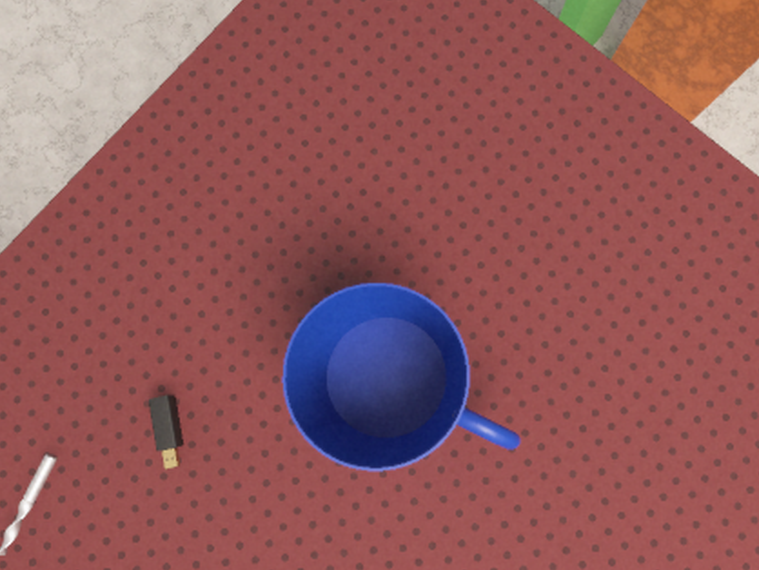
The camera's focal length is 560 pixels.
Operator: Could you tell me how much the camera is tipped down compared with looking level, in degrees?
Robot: 80°
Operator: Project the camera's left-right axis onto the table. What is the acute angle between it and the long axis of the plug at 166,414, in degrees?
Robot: 78°
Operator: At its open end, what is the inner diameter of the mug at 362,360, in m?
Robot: 0.09 m
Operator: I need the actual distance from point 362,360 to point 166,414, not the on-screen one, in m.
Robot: 0.13 m
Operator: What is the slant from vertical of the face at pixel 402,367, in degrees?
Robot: 90°
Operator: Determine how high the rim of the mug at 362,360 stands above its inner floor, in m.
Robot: 0.10 m
